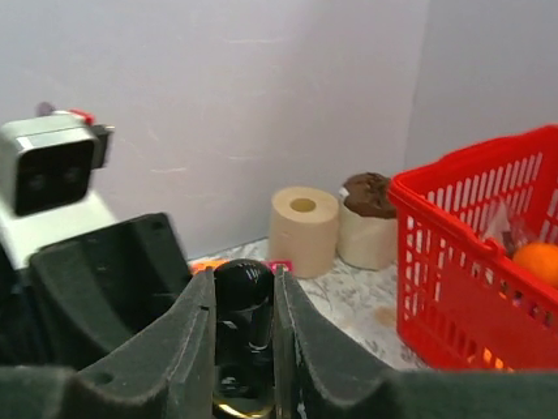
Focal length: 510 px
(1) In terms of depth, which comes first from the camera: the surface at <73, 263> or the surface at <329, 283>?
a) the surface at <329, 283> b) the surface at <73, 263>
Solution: b
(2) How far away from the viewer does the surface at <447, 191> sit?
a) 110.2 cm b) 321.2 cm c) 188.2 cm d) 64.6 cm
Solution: d
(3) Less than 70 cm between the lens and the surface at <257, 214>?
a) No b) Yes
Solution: a
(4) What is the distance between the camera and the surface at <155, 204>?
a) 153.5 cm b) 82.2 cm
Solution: b
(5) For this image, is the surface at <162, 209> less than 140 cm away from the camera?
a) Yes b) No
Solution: a
